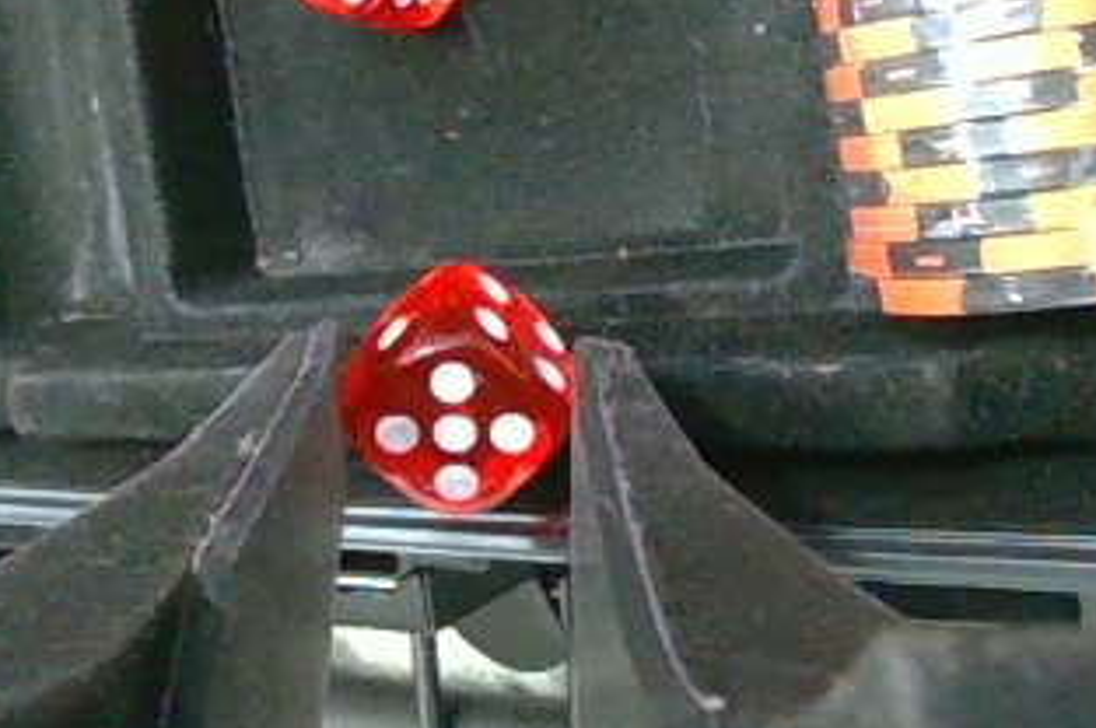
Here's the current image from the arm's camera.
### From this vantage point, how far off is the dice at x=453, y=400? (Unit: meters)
0.142 m

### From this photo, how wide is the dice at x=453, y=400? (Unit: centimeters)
2.2 cm

